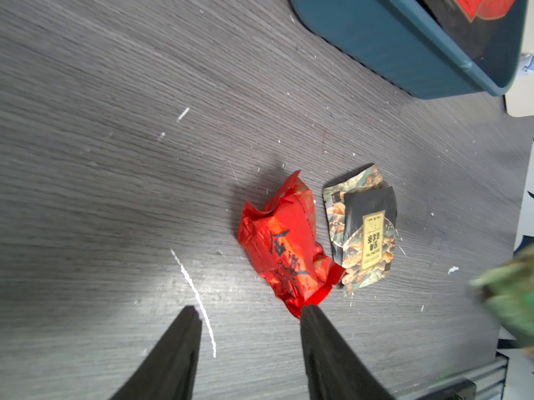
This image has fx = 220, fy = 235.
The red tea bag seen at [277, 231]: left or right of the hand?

right

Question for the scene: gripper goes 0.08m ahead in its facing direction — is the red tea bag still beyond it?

Nope

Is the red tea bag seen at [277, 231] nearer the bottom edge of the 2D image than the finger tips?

Nope

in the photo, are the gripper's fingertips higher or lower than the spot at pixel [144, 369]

Higher

